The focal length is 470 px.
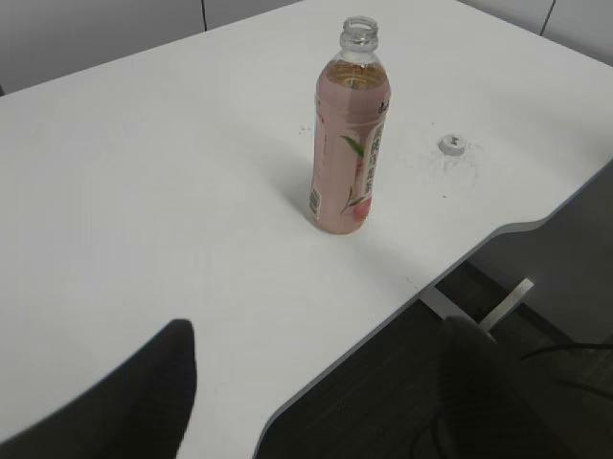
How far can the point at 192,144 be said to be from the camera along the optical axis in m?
0.491

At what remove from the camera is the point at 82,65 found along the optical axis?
2.114 feet

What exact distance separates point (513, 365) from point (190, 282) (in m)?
0.308

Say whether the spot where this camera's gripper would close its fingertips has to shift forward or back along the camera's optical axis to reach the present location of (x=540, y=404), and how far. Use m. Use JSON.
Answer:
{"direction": "back", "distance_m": 0.041}

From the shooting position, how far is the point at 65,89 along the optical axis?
1.829 ft

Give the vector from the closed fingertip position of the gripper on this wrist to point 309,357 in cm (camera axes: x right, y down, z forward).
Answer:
(0.0, 6.6, 21.2)

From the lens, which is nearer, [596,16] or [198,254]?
[198,254]

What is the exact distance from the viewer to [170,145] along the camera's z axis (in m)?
0.489

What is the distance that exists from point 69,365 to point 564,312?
3.196 ft

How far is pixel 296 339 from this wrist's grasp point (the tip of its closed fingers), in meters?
0.227

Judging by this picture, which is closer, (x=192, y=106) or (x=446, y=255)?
(x=446, y=255)

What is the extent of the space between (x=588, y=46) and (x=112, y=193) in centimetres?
67.0

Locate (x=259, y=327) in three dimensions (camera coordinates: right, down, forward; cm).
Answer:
(-3.5, 8.3, 34.4)

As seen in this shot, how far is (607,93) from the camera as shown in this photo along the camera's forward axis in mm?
587

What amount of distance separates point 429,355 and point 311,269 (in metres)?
0.797

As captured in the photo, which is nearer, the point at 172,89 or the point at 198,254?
the point at 198,254

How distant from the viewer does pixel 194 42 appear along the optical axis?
646mm

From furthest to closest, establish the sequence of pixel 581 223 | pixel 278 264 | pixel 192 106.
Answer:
1. pixel 581 223
2. pixel 192 106
3. pixel 278 264

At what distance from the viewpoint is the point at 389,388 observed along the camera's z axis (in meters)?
1.020

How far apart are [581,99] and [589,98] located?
11mm

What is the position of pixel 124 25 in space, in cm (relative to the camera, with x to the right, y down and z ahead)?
(-24.9, -25.8, 65.0)

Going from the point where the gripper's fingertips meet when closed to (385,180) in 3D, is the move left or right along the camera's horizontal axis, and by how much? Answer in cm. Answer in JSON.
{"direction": "right", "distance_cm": 7.5}

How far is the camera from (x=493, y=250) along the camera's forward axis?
107.1 centimetres

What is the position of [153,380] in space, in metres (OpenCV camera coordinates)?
(-0.030, 0.032, 0.092)

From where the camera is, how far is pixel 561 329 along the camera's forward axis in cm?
101.2

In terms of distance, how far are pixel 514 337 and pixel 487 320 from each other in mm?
75

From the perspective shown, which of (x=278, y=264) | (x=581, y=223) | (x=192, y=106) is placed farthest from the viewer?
(x=581, y=223)
